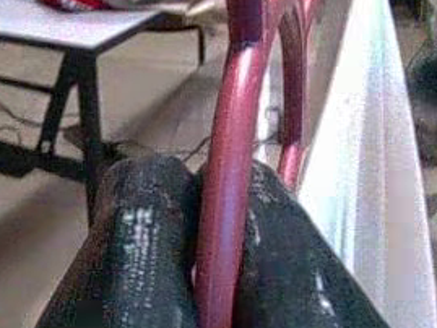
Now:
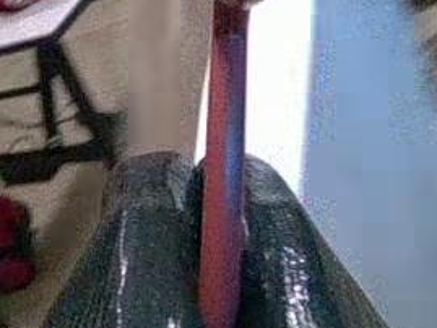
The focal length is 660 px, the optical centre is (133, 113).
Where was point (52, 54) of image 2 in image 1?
[81, 65]
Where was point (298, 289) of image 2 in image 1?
on the gripper
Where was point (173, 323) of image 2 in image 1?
on the gripper
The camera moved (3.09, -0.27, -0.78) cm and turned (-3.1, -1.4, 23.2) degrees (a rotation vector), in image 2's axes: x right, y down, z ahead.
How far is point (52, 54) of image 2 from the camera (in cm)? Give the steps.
Same point in image 1: (81, 65)
Lens distortion: small
Without the rotation = (81, 65) rotated by (3.1, 1.4, -23.2) degrees = (75, 51)
Shift in x = 75 − 52 = 23 px
Pixels from centre = 75 − 133 = -58 px
Depth = (focal length × move right − pixels from centre × move ahead) / shift = (660 × 3.09 − (-58) × (-0.78)) / 23 = (2039.4 − 45.24) / 23 = 1994.16 / 23 = 86.7 cm
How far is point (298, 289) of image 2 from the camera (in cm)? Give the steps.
Same point in image 1: it moves with the camera, so can't triangulate
Estimated depth ≈ 6.3 cm
